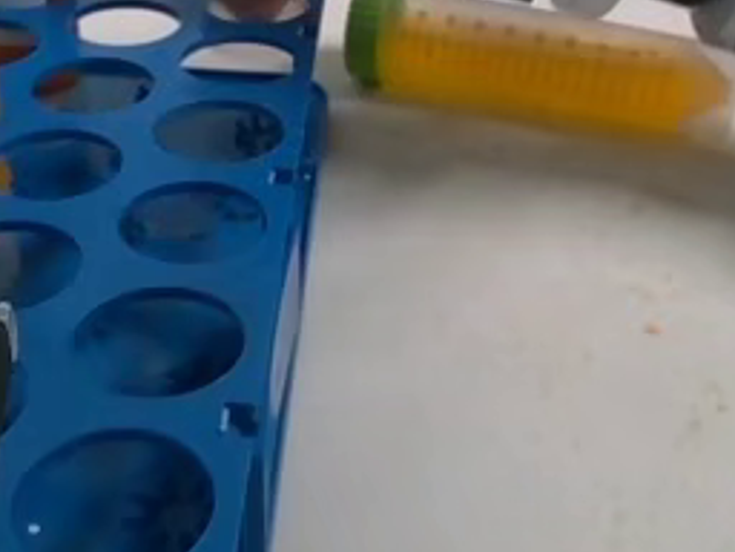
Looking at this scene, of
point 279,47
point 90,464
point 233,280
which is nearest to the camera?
point 90,464

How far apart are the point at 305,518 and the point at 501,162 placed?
14.3 centimetres

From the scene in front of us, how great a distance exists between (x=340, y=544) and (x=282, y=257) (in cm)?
5.3

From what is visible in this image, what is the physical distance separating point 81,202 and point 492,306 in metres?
0.102

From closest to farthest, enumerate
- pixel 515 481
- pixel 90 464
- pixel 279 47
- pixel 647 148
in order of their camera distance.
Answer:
pixel 90 464 < pixel 515 481 < pixel 279 47 < pixel 647 148

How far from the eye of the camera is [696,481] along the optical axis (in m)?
0.227

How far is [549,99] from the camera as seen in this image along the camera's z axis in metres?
0.340

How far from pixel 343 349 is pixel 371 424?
0.99 inches

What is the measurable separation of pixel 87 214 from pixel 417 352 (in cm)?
8.1

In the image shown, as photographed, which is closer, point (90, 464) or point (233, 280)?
point (90, 464)

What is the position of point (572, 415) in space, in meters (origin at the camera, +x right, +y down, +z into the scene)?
(0.042, 0.029, 0.241)

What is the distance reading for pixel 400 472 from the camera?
0.737 feet

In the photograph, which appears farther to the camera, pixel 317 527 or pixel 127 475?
pixel 317 527

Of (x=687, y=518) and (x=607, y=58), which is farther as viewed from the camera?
(x=607, y=58)

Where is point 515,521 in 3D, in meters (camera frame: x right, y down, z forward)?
(0.027, 0.046, 0.216)

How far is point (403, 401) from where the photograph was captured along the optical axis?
24.1 cm

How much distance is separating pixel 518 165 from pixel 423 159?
2.7 centimetres

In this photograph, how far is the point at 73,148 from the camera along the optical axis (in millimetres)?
240

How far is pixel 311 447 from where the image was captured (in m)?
0.229

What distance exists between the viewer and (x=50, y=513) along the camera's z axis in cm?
16.1

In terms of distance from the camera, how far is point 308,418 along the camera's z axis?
23.6cm

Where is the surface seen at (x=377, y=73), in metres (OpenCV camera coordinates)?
(0.003, -0.062, 0.346)

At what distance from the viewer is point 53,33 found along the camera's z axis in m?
0.278
